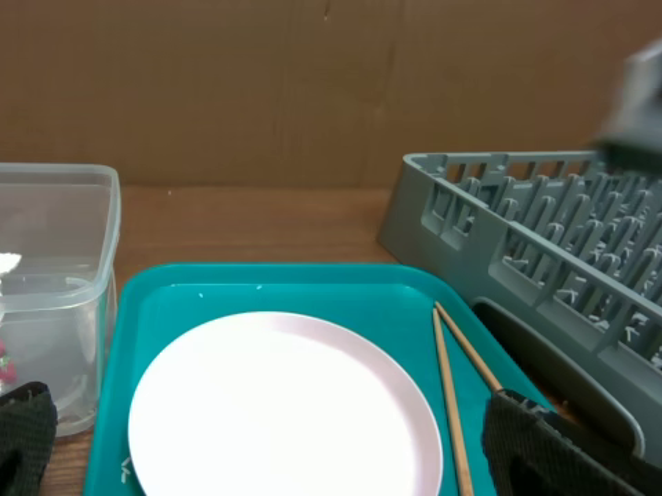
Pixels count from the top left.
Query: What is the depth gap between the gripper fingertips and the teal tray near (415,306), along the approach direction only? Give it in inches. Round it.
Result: Still 11 inches.
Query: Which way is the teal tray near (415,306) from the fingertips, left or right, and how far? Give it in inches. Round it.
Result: Best guess: 5 inches right.
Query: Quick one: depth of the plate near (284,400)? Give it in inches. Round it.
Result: Around 12 inches.
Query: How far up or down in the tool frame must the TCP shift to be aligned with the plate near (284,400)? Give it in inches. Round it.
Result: Shift 6 inches down.
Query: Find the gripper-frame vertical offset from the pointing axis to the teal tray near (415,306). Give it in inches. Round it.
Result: You'd move 6 inches down.
